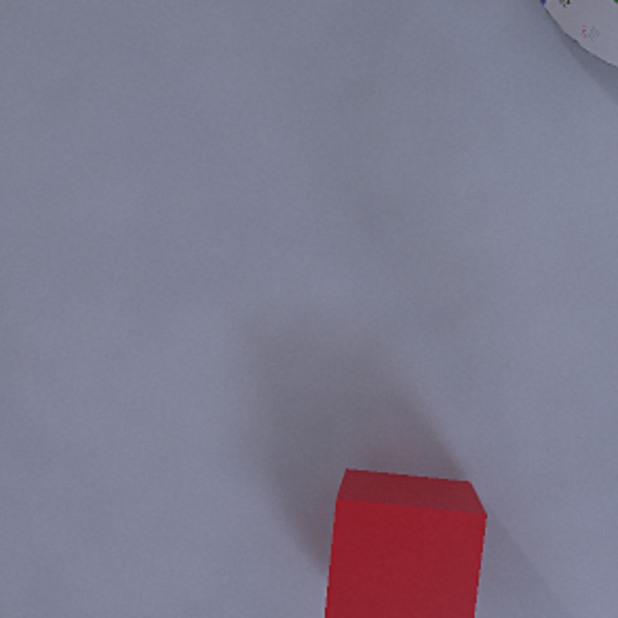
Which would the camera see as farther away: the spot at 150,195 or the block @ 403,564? spot at 150,195
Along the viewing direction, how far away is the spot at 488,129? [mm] 155
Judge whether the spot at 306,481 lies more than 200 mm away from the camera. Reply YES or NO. NO
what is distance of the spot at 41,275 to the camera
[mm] 166
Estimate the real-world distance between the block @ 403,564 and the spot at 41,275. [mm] 101
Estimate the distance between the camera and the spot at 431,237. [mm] 156
